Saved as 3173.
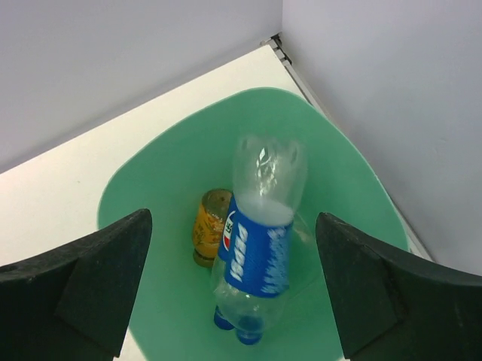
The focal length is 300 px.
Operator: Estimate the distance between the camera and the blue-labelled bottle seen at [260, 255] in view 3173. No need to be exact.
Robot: approximately 28 cm
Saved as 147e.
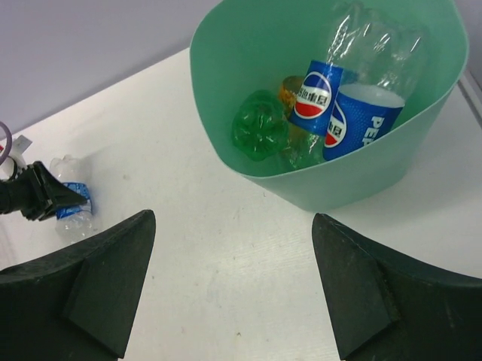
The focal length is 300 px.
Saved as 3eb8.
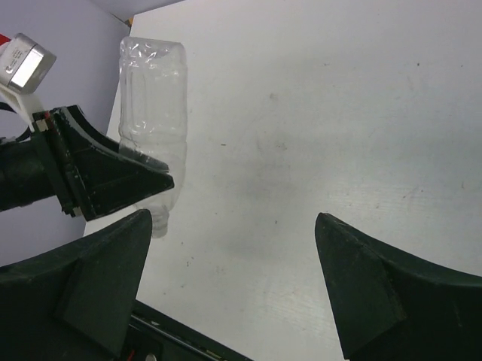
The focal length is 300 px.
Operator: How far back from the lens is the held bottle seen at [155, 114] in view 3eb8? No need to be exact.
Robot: approximately 26 cm
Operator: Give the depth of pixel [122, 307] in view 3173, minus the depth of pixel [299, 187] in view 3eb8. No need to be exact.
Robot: -36 cm
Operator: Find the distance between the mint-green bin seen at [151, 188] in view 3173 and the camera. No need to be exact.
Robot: approximately 29 cm
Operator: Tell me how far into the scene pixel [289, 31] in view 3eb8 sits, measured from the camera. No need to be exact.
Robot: approximately 54 cm
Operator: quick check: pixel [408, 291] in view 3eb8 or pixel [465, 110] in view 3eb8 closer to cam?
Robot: pixel [408, 291] in view 3eb8
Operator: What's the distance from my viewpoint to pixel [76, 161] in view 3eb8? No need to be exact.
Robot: approximately 25 cm
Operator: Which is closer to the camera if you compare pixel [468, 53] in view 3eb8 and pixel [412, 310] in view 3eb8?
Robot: pixel [412, 310] in view 3eb8
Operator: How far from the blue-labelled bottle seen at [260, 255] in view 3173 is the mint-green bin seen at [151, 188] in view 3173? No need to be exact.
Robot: approximately 13 cm
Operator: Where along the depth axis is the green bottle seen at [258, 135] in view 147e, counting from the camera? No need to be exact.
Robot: approximately 30 cm
